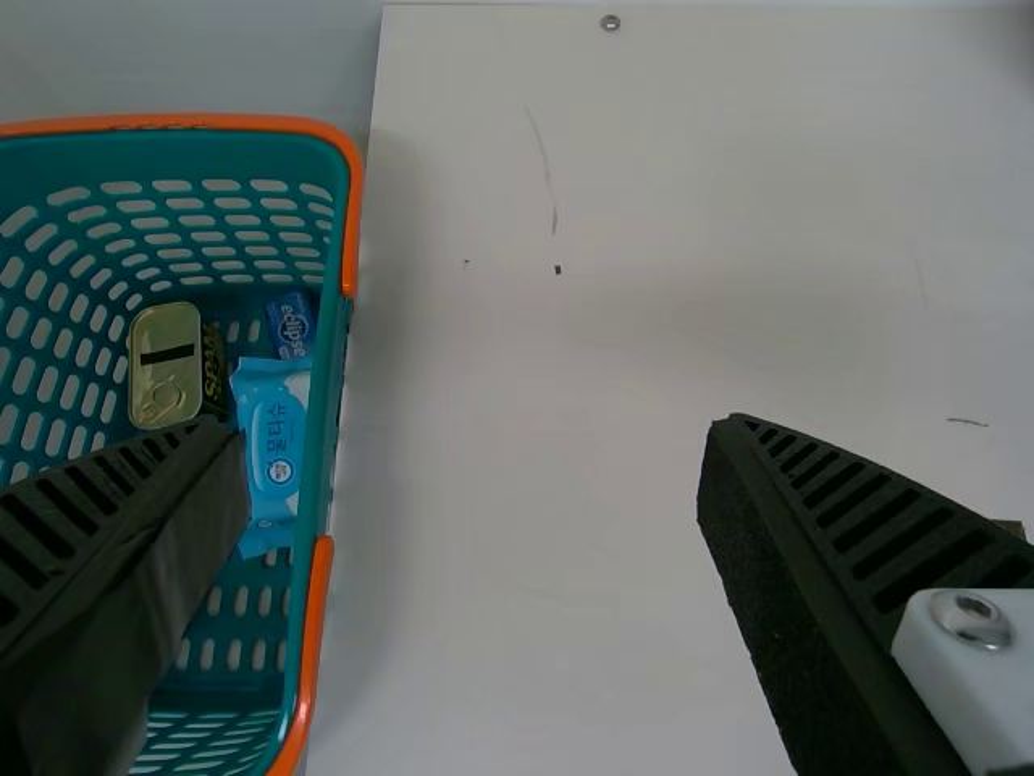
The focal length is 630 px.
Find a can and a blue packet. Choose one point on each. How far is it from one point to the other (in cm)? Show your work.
Can: pixel (178, 356), depth ≈ 47.6 cm
Blue packet: pixel (270, 388), depth ≈ 46.3 cm
Difference in the image plane ≈ 7.9 cm
Depth difference = 47.6 − 46.3 = 1.3 cm
Total distance = √(difference in the image plane² + depth difference²) = √(7.9² + 1.3²) = 8.0 cm
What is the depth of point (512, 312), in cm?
38.8
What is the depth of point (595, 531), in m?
0.345
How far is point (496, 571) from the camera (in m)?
0.339
